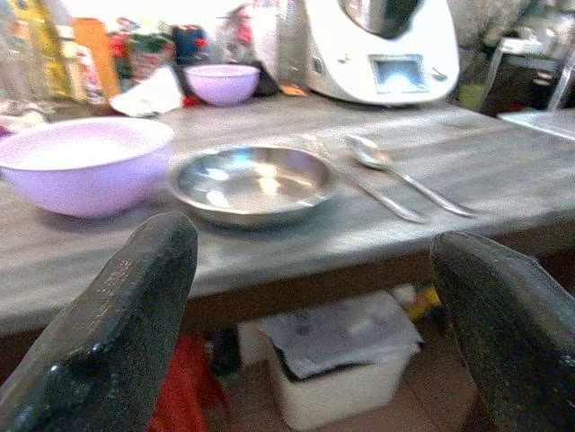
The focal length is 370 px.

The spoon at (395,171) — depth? 42.5 cm, roughly.
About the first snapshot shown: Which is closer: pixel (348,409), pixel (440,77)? Pixel (440,77), by the look of it.
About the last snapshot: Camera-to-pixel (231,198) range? 35.4 cm, roughly.
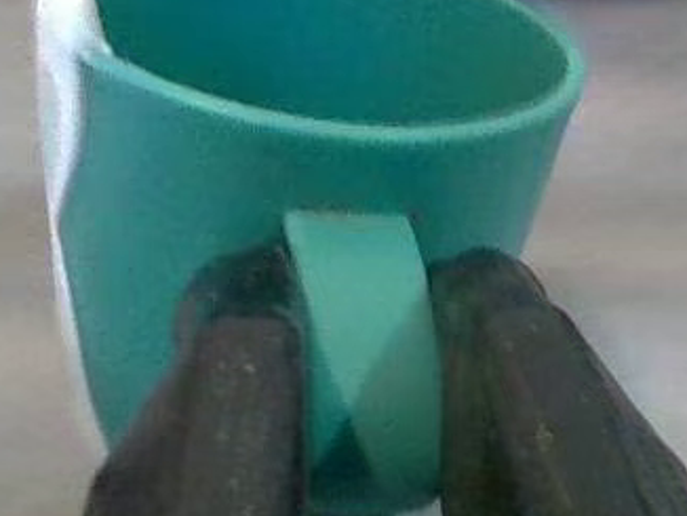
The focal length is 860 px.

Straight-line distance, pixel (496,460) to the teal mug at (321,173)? It's about 3.9 cm.
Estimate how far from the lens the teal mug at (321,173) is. Roughly 9.3 cm.
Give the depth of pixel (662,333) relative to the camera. Close to 21.7 cm.
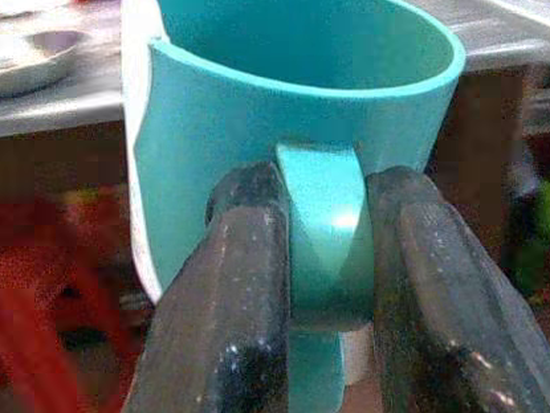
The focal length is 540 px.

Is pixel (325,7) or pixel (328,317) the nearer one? Pixel (328,317) is in front.
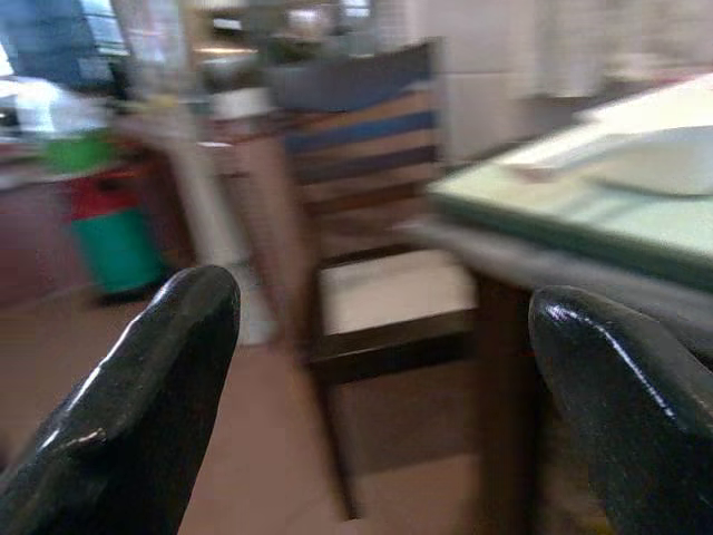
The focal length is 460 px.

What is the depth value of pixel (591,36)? About 81.9 cm from the camera.
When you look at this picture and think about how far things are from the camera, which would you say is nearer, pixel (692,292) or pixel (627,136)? Should be pixel (692,292).
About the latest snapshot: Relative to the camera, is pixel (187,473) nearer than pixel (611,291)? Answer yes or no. Yes.
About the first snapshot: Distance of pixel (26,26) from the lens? That's 63.3 cm.
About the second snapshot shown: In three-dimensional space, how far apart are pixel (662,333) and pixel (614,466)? roughly 16.6 cm
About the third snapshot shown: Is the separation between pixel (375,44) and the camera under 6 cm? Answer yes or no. No.
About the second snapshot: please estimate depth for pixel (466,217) Approximately 10.3 cm.
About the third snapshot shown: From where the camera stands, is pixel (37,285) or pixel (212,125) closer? I'd say pixel (212,125).
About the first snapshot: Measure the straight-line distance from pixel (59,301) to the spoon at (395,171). Estimated: 34.9 cm.
